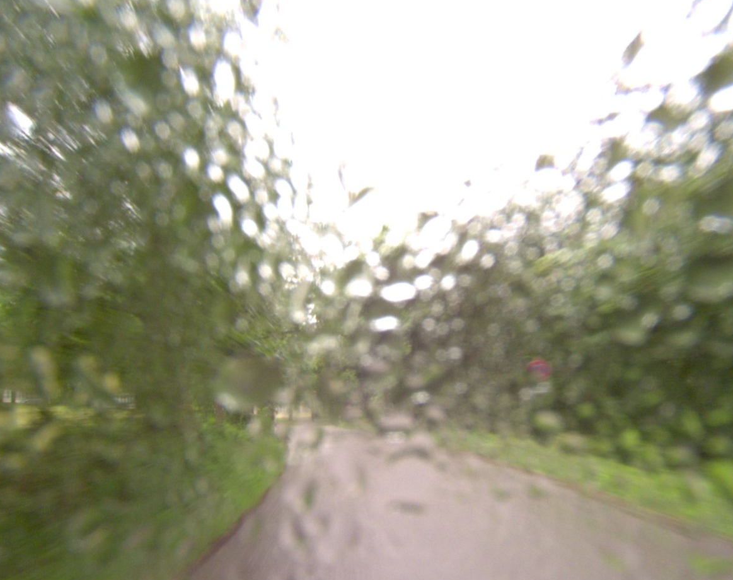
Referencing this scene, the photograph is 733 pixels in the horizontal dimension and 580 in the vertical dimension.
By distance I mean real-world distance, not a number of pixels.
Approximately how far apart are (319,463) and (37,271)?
971 cm

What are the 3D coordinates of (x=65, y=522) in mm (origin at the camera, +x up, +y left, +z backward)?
(-3108, 4102, -7257)

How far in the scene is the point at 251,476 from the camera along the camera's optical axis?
13.5 metres

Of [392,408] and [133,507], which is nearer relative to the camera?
[133,507]

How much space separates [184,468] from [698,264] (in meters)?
13.2

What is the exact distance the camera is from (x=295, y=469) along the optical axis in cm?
1541

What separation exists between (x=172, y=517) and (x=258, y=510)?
1.42 metres

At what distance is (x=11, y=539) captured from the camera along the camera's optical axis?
598 cm

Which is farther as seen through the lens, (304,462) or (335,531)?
(304,462)

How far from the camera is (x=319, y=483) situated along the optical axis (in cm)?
1219

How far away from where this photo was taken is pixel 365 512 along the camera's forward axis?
8816 millimetres

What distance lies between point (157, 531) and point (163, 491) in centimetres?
186

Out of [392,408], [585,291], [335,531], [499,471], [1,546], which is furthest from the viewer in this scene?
[392,408]

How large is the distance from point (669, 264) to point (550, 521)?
45.7ft

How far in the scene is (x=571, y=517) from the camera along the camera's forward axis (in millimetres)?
8310

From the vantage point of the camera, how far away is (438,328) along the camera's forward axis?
103 ft

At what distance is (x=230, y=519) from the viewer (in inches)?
335

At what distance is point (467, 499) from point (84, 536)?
627 cm

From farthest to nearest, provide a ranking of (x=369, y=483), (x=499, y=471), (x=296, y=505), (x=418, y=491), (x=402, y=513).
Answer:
(x=499, y=471) > (x=369, y=483) > (x=418, y=491) > (x=296, y=505) > (x=402, y=513)

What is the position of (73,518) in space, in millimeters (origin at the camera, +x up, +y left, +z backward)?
(-3111, 4061, -7405)

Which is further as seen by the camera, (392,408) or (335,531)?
(392,408)

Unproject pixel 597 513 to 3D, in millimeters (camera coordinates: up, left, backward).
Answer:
(-3508, -3662, -8604)

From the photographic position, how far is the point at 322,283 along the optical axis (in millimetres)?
20716
